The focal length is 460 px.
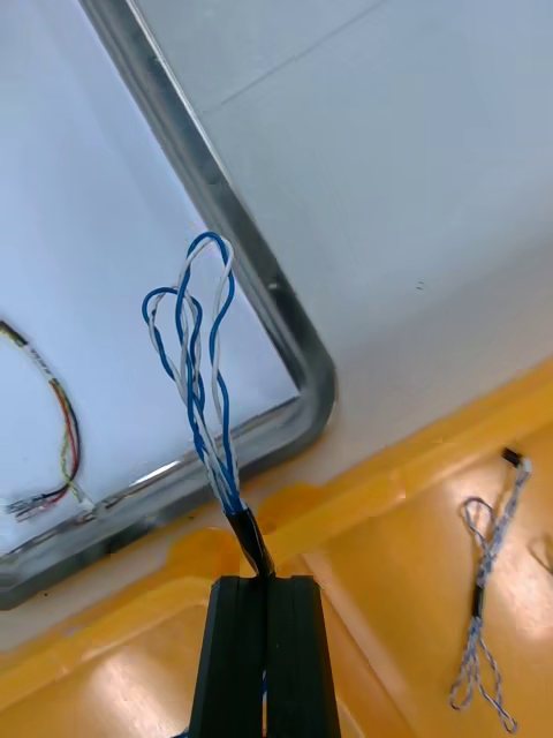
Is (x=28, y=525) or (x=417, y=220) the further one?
(x=28, y=525)

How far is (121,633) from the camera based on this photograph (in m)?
0.218

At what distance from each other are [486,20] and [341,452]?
0.244 m

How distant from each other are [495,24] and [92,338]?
0.274 m

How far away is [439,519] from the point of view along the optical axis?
27.5 cm

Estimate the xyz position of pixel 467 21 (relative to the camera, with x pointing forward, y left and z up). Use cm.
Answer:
(23.4, -10.4, 18.1)

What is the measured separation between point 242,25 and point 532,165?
0.566 feet

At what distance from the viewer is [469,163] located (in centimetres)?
24.5

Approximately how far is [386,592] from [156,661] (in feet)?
0.510

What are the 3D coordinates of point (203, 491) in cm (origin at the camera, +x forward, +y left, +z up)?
(24.3, 3.4, -6.6)

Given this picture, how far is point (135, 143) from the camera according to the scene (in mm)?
245

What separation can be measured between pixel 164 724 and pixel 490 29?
0.458m

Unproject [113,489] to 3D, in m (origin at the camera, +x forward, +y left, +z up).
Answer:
(0.274, 0.093, -0.073)

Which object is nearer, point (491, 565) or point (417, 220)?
point (417, 220)

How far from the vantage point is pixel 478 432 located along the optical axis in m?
0.201

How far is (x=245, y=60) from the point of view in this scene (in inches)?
9.44

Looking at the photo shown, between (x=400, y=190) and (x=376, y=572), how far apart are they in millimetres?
226

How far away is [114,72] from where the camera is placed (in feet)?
0.786

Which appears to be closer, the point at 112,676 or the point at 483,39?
the point at 483,39

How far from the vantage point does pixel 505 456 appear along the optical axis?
0.870 feet

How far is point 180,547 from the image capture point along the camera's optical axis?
27.5cm
